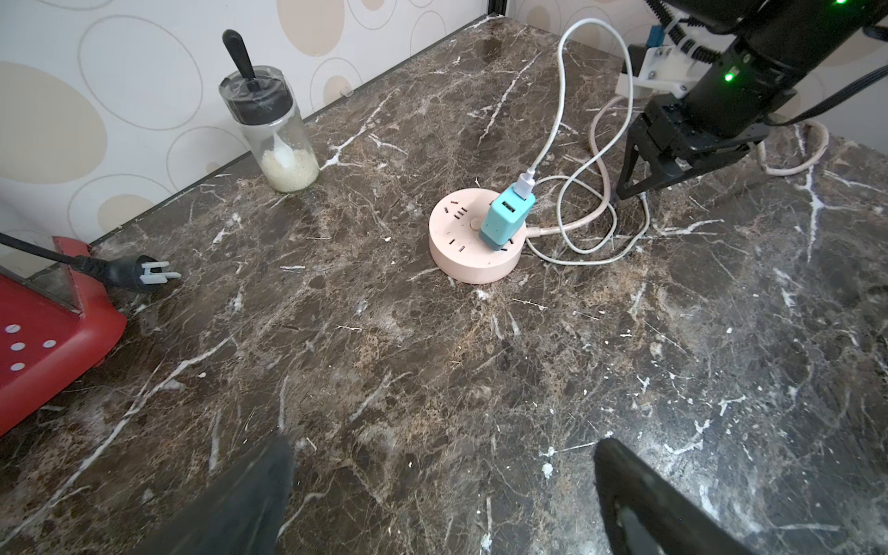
lateral move to align with the teal adapter at column 510, row 209 ... right 60 millimeters
required vertical fingertip shift to the teal adapter at column 510, row 209, wrist frame ... up 15 millimeters
the teal adapter at column 510, row 209 distance from lens ... 268 millimeters
